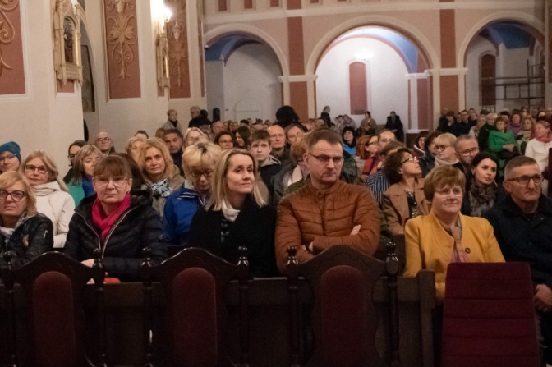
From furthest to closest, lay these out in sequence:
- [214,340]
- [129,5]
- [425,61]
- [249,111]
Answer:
1. [249,111]
2. [425,61]
3. [129,5]
4. [214,340]

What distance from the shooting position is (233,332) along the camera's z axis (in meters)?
2.76

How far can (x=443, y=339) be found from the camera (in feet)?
8.82

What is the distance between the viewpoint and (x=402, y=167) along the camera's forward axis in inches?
175

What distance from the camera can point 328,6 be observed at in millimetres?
16710

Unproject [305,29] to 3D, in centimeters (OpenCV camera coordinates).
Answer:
(70, -363, 1682)

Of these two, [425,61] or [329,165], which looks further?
[425,61]

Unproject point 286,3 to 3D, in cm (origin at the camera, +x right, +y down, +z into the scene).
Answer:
(24, -422, 1676)

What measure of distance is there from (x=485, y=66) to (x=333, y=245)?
19.2 metres

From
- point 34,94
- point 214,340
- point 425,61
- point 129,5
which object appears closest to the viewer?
point 214,340

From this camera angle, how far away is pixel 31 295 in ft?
8.75

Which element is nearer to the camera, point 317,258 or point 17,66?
point 317,258

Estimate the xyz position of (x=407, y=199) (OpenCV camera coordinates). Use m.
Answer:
(0.79, 0.09, 4.39)

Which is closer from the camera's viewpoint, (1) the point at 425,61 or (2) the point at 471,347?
(2) the point at 471,347

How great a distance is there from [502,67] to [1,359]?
19.5 metres

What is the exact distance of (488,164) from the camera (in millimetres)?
4207

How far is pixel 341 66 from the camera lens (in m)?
21.4

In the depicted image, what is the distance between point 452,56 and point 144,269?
15.3 m

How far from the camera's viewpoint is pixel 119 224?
3.22 m

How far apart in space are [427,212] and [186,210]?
1.50 m

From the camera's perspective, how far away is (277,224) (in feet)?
10.2

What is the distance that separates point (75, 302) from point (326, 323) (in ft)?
3.09

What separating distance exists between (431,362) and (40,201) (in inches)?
102
